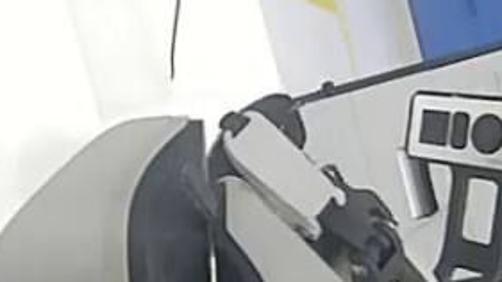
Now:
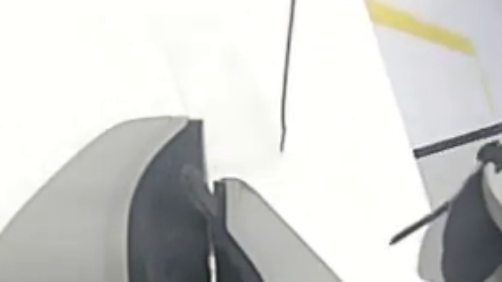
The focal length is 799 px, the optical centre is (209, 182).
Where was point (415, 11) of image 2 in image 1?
out of view
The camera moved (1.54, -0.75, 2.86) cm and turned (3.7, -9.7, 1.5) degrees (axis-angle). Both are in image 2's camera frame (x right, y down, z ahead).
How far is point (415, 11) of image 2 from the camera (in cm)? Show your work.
In image 1: out of view, so can't triangulate
Depth ~ 284.1 cm
